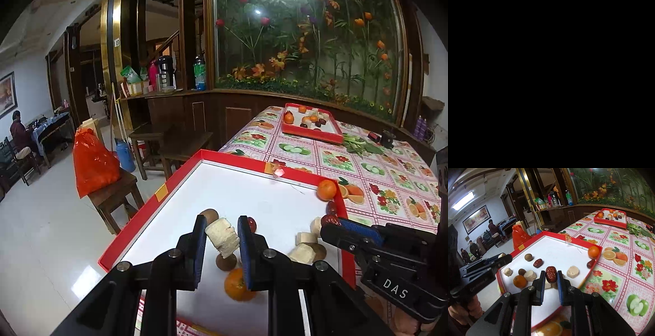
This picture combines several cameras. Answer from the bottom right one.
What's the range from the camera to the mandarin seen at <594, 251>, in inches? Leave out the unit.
7.1

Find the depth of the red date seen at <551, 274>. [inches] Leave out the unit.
4.5

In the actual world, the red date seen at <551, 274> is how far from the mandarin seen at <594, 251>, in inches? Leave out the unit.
5.2

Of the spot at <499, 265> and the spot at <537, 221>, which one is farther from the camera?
spot at <537, 221>

